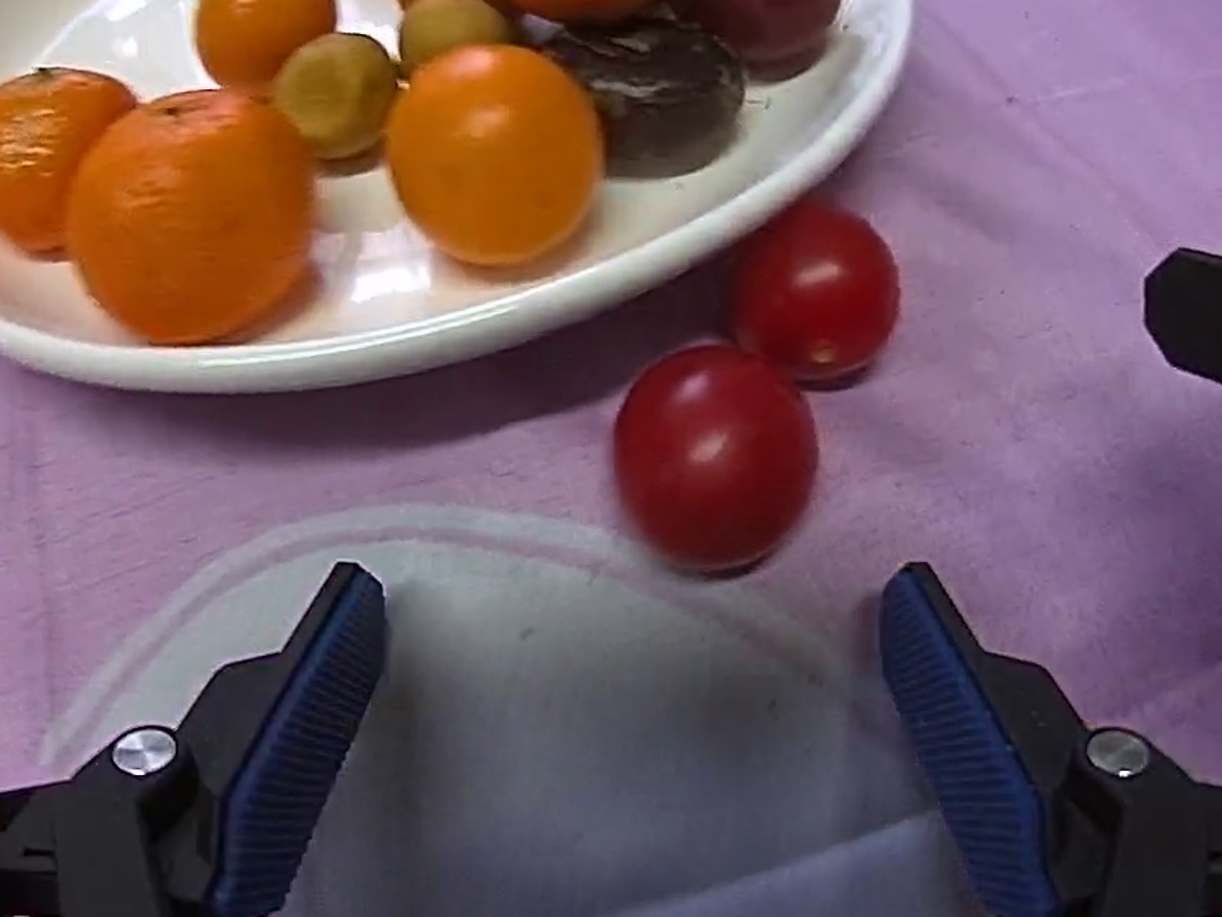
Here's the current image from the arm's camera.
What width must the gripper clear to close on the small red tomato at (710, 440)? A rough figure will do. Write numbers in words.
Three centimetres

How far does the camera sit from the small orange at (189, 216)? A rough figure will do. Write numbers in words.
Twelve centimetres

The small orange at (189, 216) from the small red tomato at (710, 440), distance? A rough figure will do. Write numbers in words.
Nine centimetres

